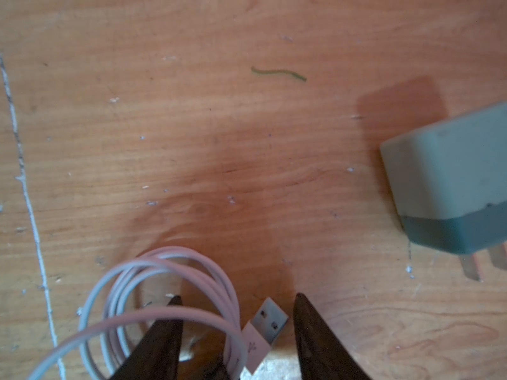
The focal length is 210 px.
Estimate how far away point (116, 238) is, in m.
0.10
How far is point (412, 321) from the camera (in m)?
0.10
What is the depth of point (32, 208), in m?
0.10
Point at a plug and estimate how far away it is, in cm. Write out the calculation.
Location: (262, 329)
Endpoints: (245, 325), (272, 344)
Apparent size = √((272 - 245)² + (344 - 325)²) = 33 px
Real size ≈ 1.5 cm
Depth = focal length · real size / apparent size = 210 · 1.5 / 33 = 9.5 cm
